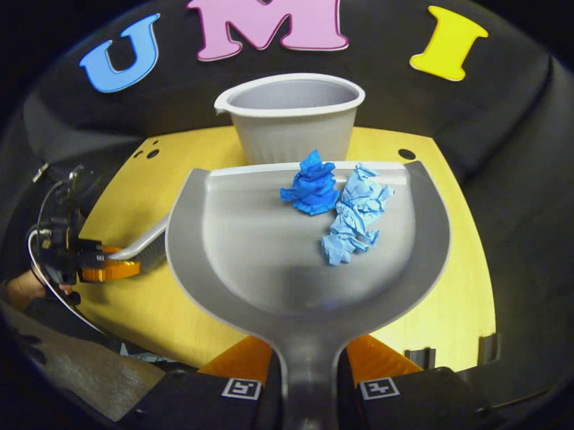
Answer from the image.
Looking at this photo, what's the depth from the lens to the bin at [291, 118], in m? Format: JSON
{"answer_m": 0.249}

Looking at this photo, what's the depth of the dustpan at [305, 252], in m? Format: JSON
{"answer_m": 0.167}

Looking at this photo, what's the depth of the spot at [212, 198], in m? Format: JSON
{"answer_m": 0.197}

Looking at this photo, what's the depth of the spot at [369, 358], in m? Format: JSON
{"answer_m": 0.082}

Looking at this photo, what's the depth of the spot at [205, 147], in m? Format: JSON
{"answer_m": 0.622}

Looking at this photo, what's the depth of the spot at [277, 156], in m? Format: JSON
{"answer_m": 0.310}

